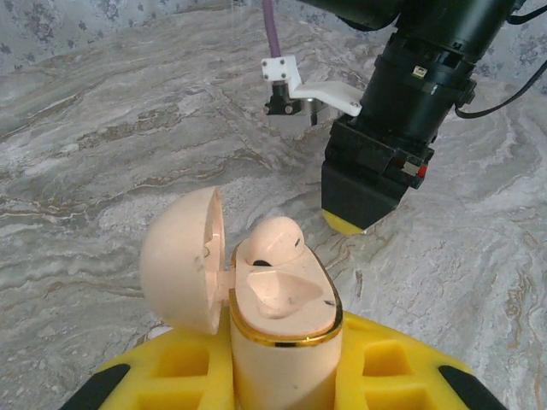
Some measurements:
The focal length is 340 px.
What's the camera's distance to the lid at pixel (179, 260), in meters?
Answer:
0.060 m.
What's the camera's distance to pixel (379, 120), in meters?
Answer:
0.202 m.
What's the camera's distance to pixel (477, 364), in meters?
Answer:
0.225 m.
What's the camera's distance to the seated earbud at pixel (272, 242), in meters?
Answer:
0.072 m.
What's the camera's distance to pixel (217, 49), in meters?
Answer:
0.519 m.
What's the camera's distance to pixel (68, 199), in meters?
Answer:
0.296 m.
